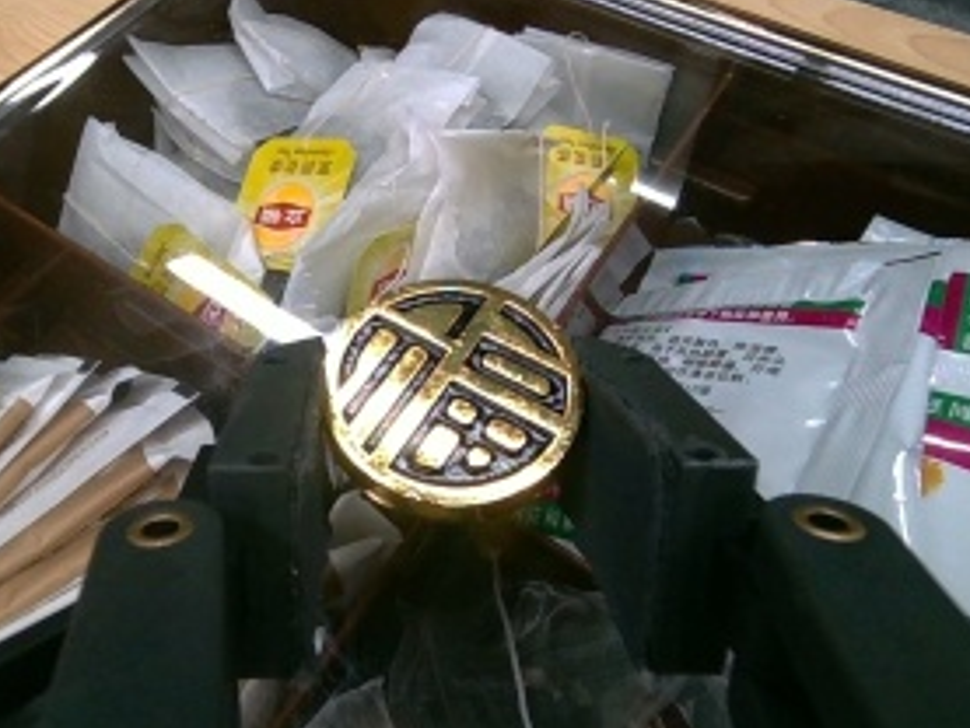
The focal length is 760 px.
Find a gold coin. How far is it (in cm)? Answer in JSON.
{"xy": [449, 362], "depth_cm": 9.0}
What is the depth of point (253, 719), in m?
0.102
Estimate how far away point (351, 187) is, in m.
0.162
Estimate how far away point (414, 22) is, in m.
0.210
